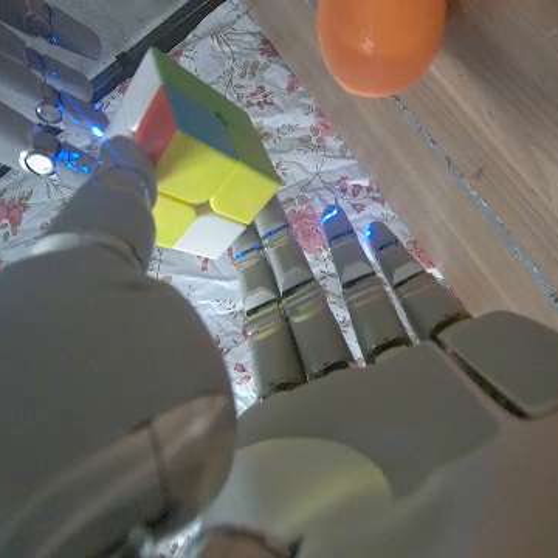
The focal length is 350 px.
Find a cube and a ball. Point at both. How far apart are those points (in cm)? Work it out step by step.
Cube: at (197, 163), depth ≈ 12.5 cm
Ball: at (378, 44), depth ≈ 18.1 cm
Gap in the image plane ≈ 10.6 cm
Depth gap = 18.1 - 12.5 = 5.6 cm
Total distance = √(gap in the image plane² + depth gap²) = √(10.6² + 5.6²) = 12.0 cm
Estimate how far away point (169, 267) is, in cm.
63.6
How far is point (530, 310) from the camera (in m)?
0.338
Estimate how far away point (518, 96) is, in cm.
19.4
